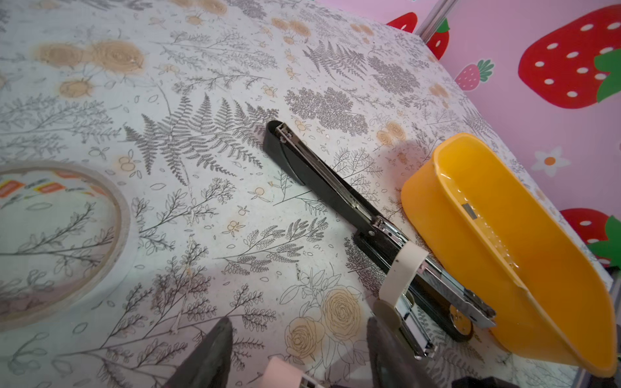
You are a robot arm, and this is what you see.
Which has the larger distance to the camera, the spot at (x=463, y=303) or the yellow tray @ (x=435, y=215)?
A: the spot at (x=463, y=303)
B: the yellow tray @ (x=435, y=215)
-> B
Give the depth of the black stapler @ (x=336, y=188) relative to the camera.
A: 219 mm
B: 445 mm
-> A
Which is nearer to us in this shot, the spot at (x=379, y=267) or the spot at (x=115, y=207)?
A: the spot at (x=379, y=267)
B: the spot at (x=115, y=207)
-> B
